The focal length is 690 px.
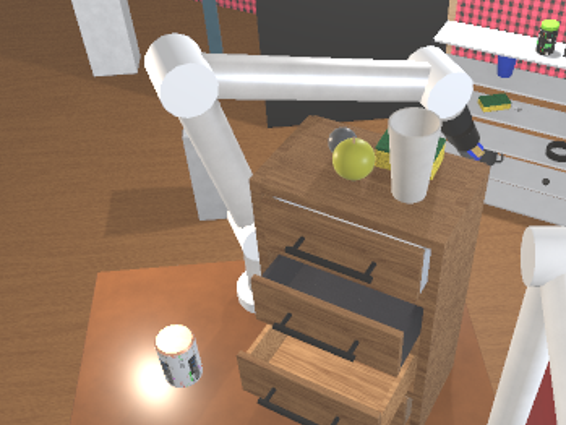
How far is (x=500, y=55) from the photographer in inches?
99.09

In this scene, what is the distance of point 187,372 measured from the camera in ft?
4.214

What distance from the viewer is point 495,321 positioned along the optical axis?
94.45 inches

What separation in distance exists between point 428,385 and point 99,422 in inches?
24.04

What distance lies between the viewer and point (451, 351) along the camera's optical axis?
122.9 cm

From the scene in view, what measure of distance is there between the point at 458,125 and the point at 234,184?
440 mm

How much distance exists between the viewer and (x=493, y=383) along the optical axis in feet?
7.247

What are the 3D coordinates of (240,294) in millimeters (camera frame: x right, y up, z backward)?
(-88, -172, -1441)

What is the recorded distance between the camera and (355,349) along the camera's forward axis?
1.012 meters

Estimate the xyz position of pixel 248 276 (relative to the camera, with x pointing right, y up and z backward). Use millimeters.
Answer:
(-69, -132, -1415)

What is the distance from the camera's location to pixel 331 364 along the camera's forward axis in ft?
3.834

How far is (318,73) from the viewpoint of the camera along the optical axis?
1142 millimetres

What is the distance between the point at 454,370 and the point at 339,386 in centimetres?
29.1
